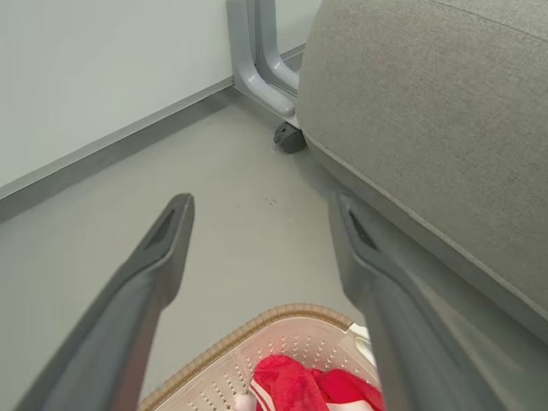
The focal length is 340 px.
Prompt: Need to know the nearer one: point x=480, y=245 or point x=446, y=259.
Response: point x=480, y=245

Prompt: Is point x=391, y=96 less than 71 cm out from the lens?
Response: yes

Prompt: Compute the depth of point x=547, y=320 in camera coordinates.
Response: 34.7 cm

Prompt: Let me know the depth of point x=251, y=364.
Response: 33.7 cm

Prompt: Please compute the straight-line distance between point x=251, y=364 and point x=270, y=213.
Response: 25.4 cm

